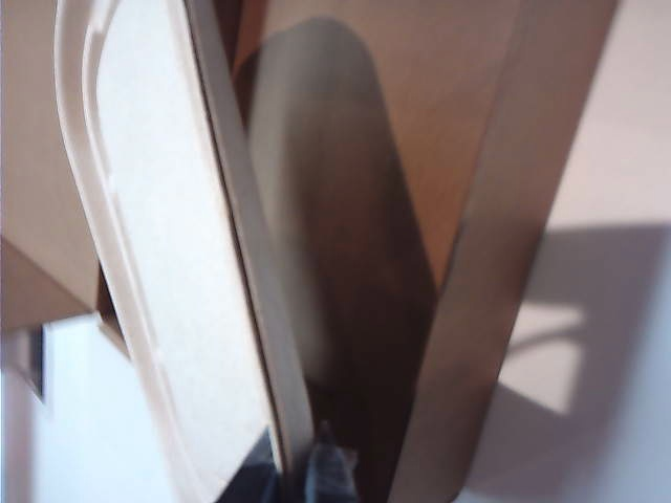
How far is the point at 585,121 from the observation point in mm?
148

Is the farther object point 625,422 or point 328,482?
point 625,422

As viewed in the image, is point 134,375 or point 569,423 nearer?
point 569,423

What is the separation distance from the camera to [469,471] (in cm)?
17.9

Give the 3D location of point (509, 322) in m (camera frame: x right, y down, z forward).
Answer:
(0.056, 0.024, 0.162)

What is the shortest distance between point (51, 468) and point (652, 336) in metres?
0.555

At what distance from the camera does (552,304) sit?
0.157 m

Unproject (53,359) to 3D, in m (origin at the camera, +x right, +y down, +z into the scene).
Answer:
(-0.277, 0.102, 0.456)

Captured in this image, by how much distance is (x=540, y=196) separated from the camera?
0.149m

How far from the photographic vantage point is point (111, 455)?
38.8 centimetres

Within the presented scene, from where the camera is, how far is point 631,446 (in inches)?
5.68

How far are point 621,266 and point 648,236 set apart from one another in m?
0.011

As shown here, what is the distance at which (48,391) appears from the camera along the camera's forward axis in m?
0.473

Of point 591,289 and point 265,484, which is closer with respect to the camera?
point 265,484

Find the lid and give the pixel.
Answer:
[168, 261]

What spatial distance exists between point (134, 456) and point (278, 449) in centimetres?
33.1

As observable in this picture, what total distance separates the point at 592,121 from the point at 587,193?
0.022 m

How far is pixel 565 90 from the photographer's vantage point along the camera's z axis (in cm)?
13.9

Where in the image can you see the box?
(419,136)
